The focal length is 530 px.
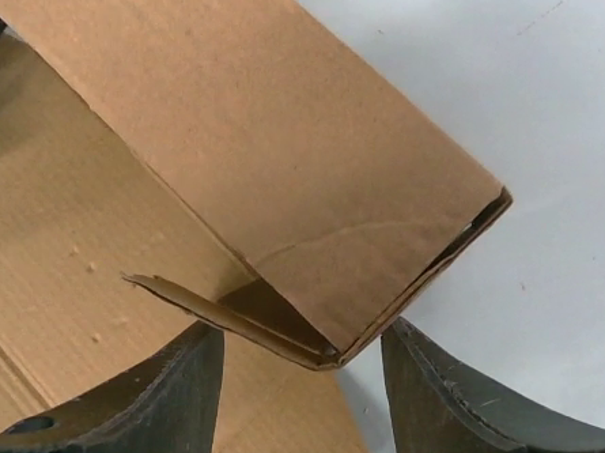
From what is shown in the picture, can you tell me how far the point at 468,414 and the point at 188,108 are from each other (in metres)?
0.080

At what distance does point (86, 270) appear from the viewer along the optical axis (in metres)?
0.187

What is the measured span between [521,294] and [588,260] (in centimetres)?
2.6

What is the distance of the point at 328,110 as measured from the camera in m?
0.111

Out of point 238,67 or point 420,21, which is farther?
point 420,21

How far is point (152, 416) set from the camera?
0.265 feet

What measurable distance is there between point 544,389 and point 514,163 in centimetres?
8.1

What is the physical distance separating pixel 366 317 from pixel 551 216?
12.1 centimetres

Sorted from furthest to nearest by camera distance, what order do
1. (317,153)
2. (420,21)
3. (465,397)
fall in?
(420,21) > (317,153) > (465,397)

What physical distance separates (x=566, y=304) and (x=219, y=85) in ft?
0.465

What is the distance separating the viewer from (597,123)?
19.5 centimetres

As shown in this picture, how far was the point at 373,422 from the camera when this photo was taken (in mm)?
181

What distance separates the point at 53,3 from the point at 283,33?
54mm

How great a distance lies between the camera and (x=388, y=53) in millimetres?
207

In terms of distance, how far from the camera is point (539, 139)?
0.642 ft

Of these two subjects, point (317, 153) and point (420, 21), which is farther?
point (420, 21)

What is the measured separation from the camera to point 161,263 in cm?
18.7

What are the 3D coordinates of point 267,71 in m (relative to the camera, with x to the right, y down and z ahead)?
(-0.007, -0.032, 0.114)

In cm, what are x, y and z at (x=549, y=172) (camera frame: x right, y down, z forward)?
(9.0, -2.0, 19.3)

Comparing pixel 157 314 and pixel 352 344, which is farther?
pixel 157 314

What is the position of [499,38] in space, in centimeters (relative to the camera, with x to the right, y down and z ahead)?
(7.4, -7.0, 20.5)

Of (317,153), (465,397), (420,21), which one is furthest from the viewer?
(420,21)

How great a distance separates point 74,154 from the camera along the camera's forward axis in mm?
197
